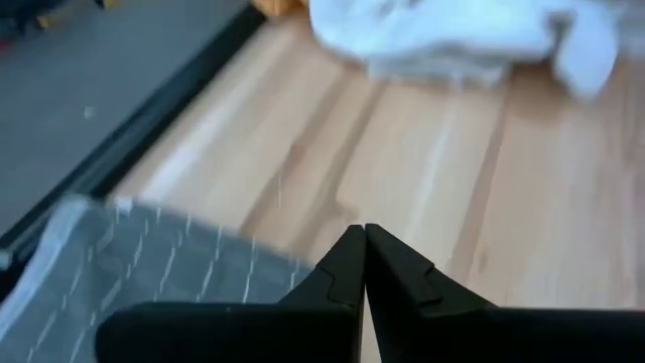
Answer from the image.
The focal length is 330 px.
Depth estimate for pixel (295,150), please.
0.307 meters.
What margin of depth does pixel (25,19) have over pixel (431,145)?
Pixel (25,19) is 1.978 meters farther back.
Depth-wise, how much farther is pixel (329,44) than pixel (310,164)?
0.078 meters, approximately.
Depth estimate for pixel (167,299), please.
About 0.222 meters from the camera.
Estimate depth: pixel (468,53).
Around 0.307 meters.
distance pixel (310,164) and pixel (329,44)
Roughly 0.163 meters in a straight line.
